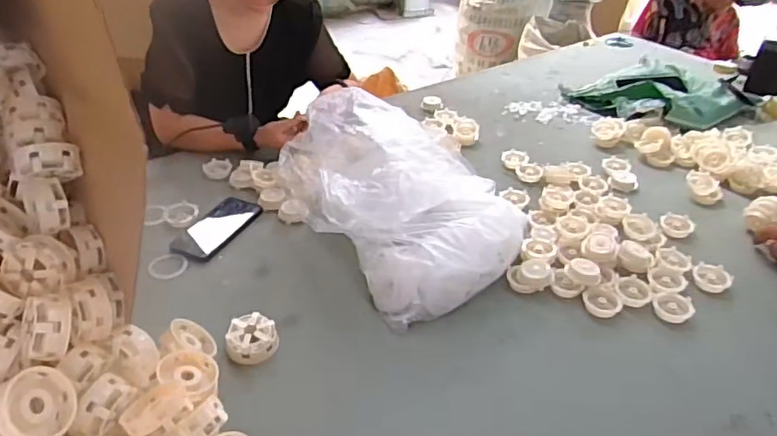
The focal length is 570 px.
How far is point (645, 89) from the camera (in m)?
1.32
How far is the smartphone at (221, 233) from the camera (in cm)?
96.3
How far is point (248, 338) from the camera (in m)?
0.73
